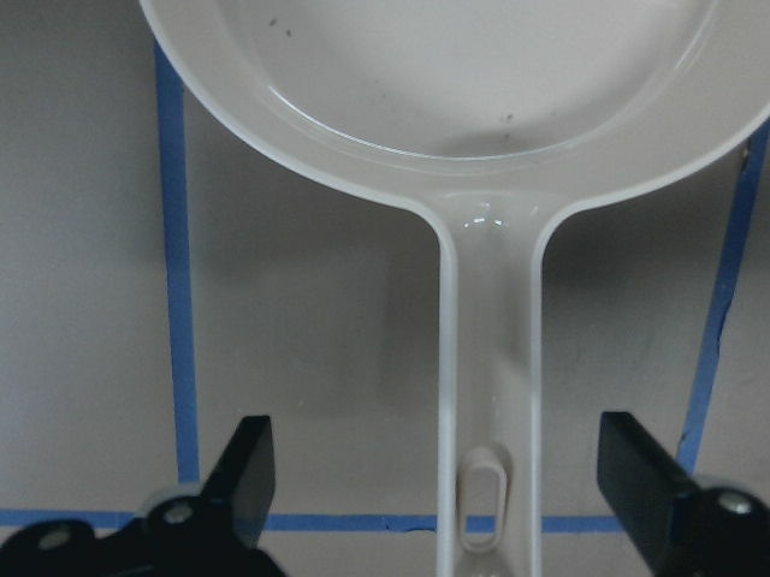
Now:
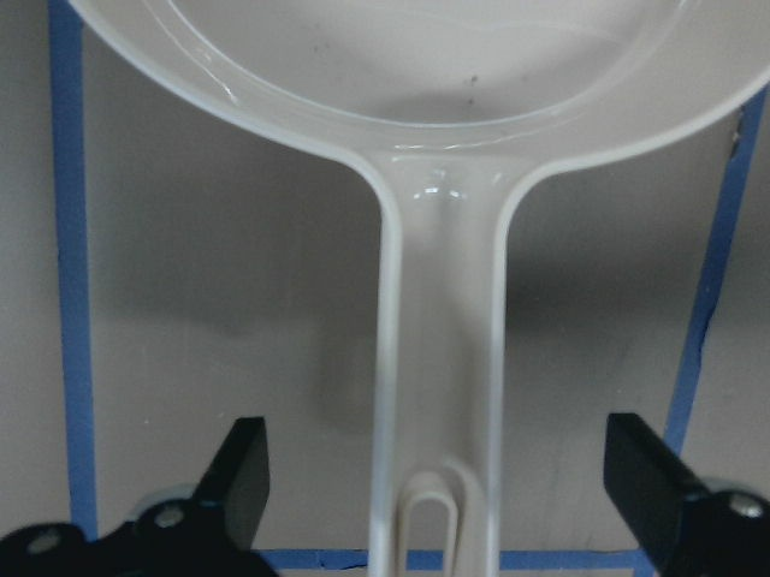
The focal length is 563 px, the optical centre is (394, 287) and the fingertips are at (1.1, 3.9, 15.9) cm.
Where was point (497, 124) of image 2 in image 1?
[533, 154]
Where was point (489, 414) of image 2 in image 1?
[528, 404]
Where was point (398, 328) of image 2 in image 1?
[456, 337]
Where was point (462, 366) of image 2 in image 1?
[506, 365]
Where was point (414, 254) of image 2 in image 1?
[466, 274]
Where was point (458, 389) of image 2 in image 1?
[503, 384]
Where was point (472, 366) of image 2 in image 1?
[514, 365]
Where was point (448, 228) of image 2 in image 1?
[493, 252]
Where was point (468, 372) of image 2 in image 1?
[511, 370]
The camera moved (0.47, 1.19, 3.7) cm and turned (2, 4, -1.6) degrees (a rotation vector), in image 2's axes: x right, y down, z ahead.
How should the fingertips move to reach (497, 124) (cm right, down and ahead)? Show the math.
Same point in image 1: (533, 154)
Lens distortion: small
Without the rotation = (533, 154) rotated by (-2, -4, 1.6) degrees = (494, 180)
Disparity in y = 180 − 124 = 56 px
Pixels from centre = 180 − 287 = -107 px
Depth = (focal length × move down − pixels from centre × move ahead) / disparity = (563 × 1.19 − (-107) × 3.7) / 56 = (669.97 − (-395.9)) / 56 = 1065.87 / 56 = 19.0 cm
Right of the camera = (x − centre x) × depth / focal length = (497 − 394) × 19.0 / 563 = 3.5 cm
Down from the camera = (y − centre y) × depth / focal length = (124 − 287) × 19.0 / 563 = -5.5 cm
From the fingertips = (right, down, depth) − fingertips = (3.5, -5.5, 19.0) − (1.1, 3.9, 15.9) = (2.4, -9.4, 3.1) cm
Is that point where the fingertips would close? no
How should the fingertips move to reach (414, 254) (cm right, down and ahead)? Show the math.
Same point in image 1: (466, 274)
Lens distortion: small
Without the rotation = (466, 274) rotated by (-2, -4, 1.6) degrees = (426, 295)
Disparity in y = 295 − 254 = 41 px
Pixels from centre = 295 − 287 = 8 px
Depth = (focal length × move down − pixels from centre × move ahead) / disparity = (563 × 1.19 − 8 × 3.7) / 41 = (669.97 − 29.6) / 41 = 640.37 / 41 = 15.6 cm
Right of the camera = (x − centre x) × depth / focal length = (414 − 394) × 15.6 / 563 = 0.6 cm
Down from the camera = (y − centre y) × depth / focal length = (254 − 287) × 15.6 / 563 = -0.9 cm
From the fingertips = (right, down, depth) − fingertips = (0.6, -0.9, 15.6) − (1.1, 3.9, 15.9) = (-0.5, -4.8, -0.3) cm
Is that point where the fingertips would close? no
